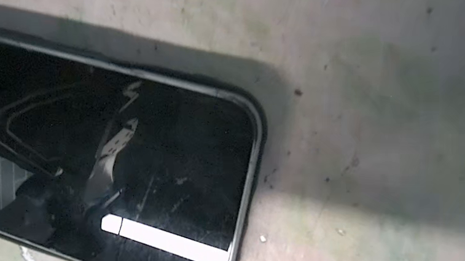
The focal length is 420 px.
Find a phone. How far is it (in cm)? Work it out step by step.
Pixel: (82, 155)
Endpoints: (37, 248), (84, 53)
Apparent size = sqrt((84 - 37)^2 + (248 - 53)^2) = 201 px
Actual size ≈ 7.8 cm
Depth = focal length * actual size / apparent size = 420 * 7.8 / 201 = 16.3 cm
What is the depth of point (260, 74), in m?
0.141
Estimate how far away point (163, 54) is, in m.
0.147
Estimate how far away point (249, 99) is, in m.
0.143
